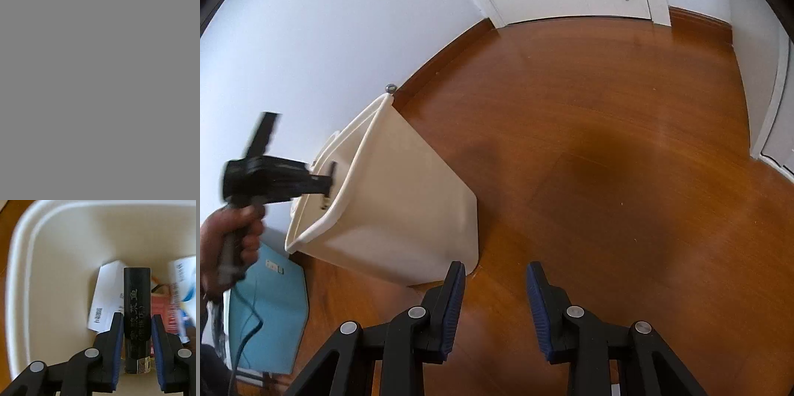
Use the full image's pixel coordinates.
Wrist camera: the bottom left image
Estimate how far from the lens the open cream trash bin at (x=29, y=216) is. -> 155 mm
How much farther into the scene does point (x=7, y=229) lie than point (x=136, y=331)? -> 299 mm
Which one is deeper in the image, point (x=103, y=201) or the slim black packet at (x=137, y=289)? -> point (x=103, y=201)
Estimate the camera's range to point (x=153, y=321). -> 108 mm
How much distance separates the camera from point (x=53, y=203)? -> 151 mm
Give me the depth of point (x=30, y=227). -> 157 mm
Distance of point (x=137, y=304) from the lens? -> 115 mm
